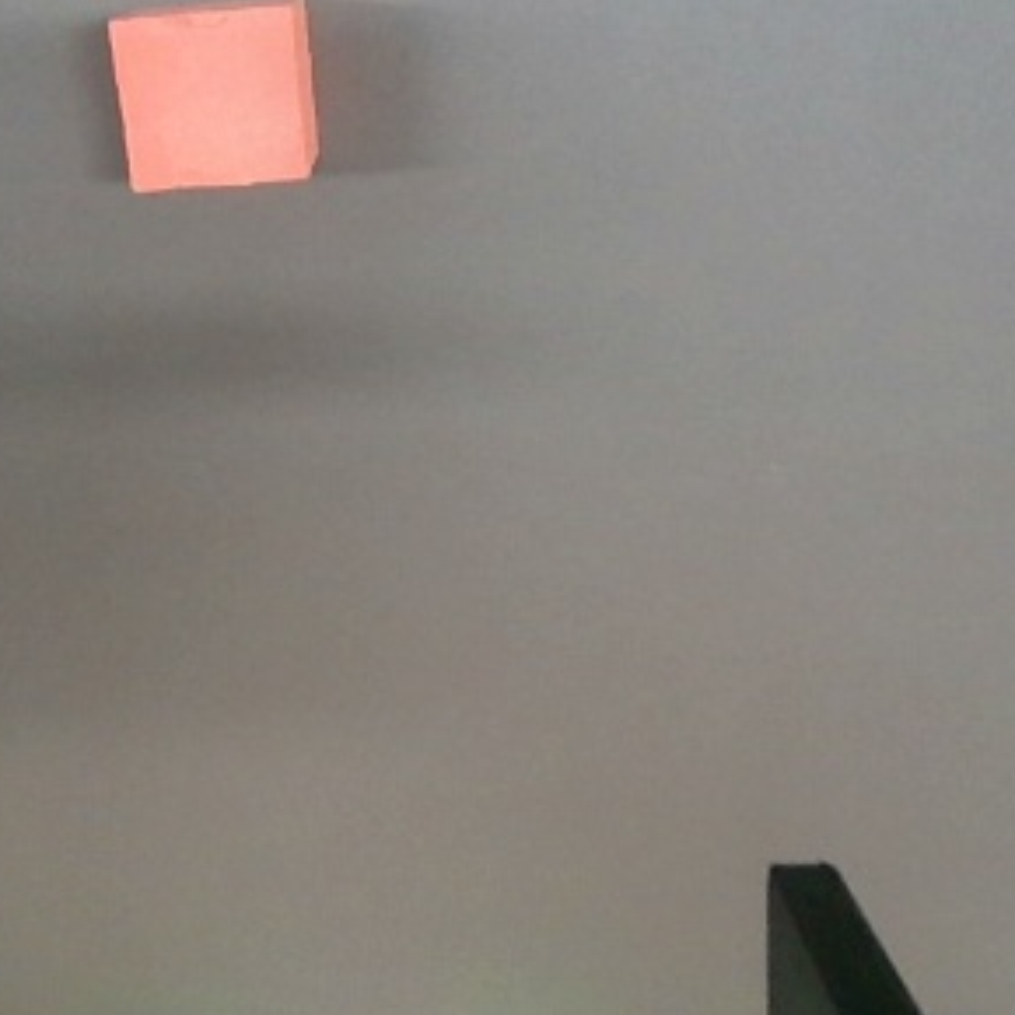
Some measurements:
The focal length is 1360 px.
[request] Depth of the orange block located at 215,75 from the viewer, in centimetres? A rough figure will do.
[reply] around 46 cm
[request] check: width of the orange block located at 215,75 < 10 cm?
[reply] yes
